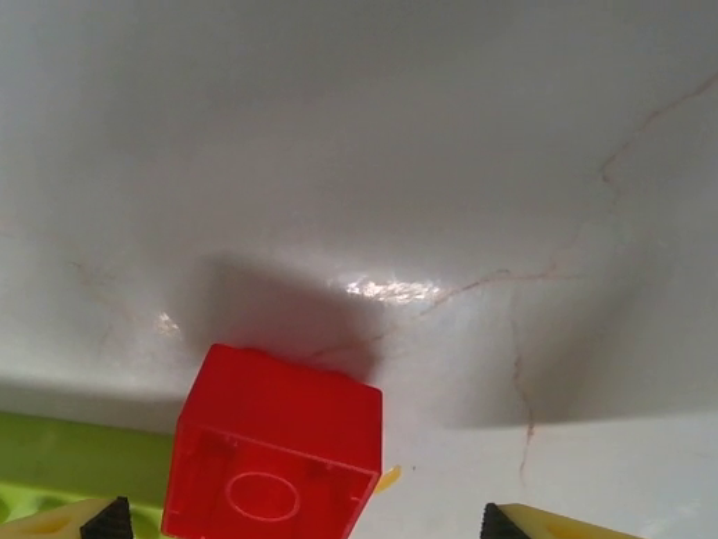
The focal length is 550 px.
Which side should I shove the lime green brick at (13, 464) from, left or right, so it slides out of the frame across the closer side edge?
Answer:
right
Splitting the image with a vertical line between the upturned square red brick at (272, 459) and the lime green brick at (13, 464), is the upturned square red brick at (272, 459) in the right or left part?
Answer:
right
